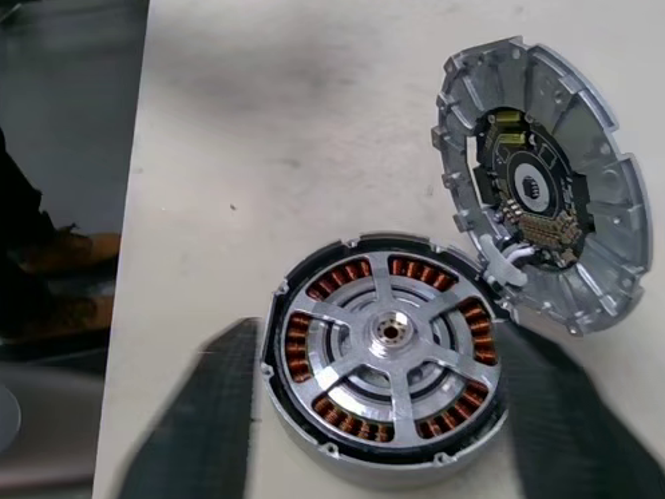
I need the depth offset of point (179, 309) relative to point (329, 451), please. A rough figure will do.
=> 5cm
is point (391, 327) nearer to camera compared to point (576, 460)
True or false?
=> false
Quick one: depth of point (394, 498)? A rough figure will do.
=> 17cm
